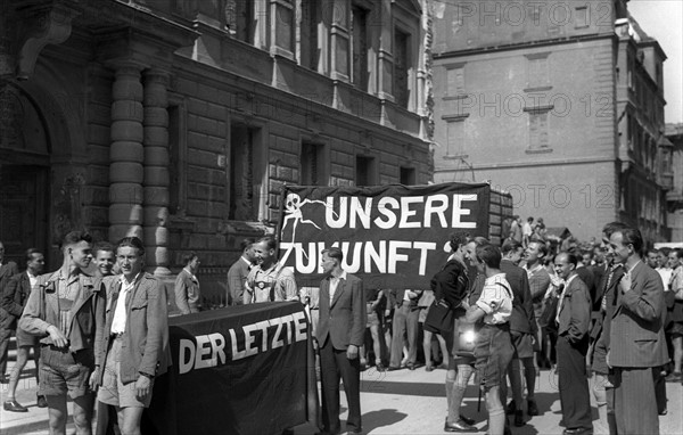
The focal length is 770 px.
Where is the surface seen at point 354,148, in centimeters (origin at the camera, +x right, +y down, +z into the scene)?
(43, -224, 2503)

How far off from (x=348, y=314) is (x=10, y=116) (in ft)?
27.8

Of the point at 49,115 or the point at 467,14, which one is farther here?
the point at 467,14

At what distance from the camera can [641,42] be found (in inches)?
2482

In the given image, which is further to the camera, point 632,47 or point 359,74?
point 632,47

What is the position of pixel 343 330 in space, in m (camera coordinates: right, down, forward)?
(0.02, 1.26, 8.52)

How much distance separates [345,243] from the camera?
1048 centimetres

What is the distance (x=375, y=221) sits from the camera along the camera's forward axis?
10430 mm

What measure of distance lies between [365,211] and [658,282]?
4606 millimetres

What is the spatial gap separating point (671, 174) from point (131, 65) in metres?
61.0

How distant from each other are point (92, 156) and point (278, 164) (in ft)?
21.7

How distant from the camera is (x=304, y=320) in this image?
870cm

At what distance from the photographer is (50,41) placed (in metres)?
13.0

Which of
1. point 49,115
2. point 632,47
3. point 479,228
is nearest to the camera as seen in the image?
point 479,228

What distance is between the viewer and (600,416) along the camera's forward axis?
9398 mm

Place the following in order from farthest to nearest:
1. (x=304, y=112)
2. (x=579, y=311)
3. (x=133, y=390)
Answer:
(x=304, y=112), (x=579, y=311), (x=133, y=390)

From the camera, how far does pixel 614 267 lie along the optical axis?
7637mm

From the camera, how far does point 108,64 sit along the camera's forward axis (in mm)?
14969

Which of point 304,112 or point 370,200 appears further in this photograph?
point 304,112

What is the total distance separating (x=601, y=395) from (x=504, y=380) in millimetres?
1259

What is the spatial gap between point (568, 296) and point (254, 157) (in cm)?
1299

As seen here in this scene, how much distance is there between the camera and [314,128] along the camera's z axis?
73.9 feet

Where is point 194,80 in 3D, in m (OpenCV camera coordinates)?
(-3.36, -3.13, 17.52)
